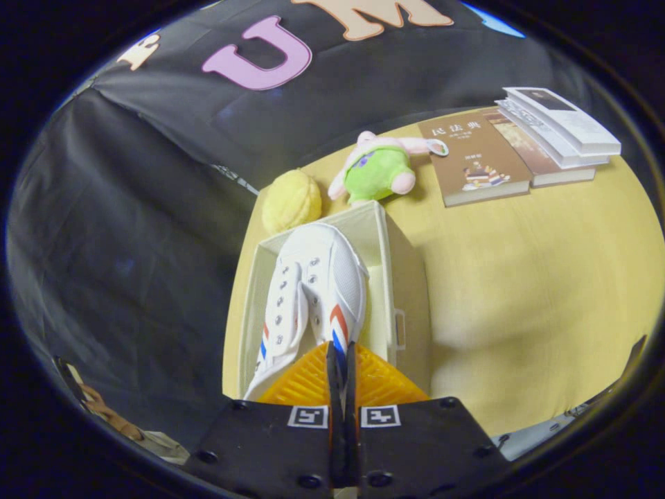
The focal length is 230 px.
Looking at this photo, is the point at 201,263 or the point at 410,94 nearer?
the point at 410,94

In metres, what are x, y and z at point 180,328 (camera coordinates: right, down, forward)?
(-0.495, 0.284, 0.571)

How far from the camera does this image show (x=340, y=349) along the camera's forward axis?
0.126 metres

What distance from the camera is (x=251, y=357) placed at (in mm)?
258

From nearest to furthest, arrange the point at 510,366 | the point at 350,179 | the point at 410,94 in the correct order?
the point at 510,366 < the point at 350,179 < the point at 410,94

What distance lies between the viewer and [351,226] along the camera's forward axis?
0.269m

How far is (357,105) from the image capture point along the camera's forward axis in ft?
1.881

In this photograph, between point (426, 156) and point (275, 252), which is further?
point (426, 156)

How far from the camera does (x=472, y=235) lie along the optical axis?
31.6 centimetres

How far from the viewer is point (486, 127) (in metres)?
0.334

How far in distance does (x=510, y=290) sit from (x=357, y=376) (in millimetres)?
287

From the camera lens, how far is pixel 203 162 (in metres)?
0.742

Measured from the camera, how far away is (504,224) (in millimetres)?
287

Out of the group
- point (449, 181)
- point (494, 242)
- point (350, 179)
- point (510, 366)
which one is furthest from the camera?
point (350, 179)

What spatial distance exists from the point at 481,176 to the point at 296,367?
1.306 ft

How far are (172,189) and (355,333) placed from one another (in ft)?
2.703

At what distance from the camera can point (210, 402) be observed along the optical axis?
21.06 inches

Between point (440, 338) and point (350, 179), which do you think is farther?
point (350, 179)

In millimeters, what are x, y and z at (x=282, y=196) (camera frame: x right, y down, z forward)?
(-116, -140, 504)

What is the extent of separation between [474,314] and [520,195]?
0.804 feet

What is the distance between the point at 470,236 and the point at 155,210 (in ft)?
2.812

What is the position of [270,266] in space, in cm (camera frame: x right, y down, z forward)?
(-9.8, 3.0, 34.8)

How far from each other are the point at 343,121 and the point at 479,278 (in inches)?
26.16
